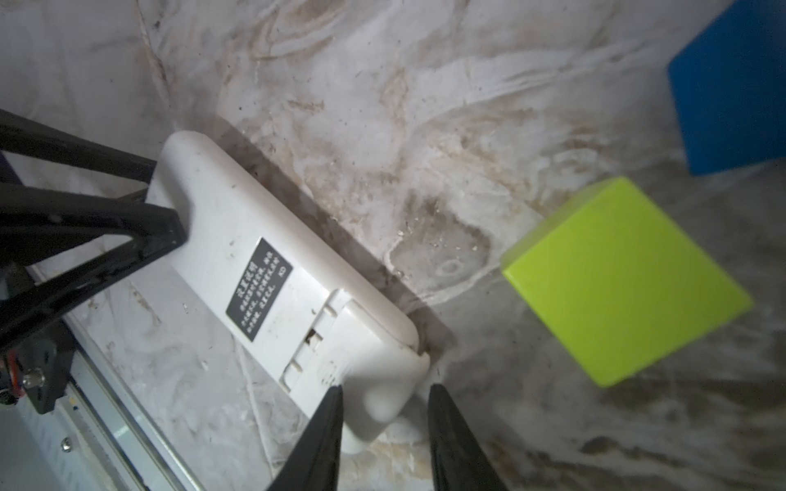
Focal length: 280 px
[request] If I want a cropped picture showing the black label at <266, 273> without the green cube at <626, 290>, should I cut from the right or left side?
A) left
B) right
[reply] B)
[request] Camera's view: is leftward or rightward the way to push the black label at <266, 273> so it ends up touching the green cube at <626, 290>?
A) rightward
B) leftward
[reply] A)
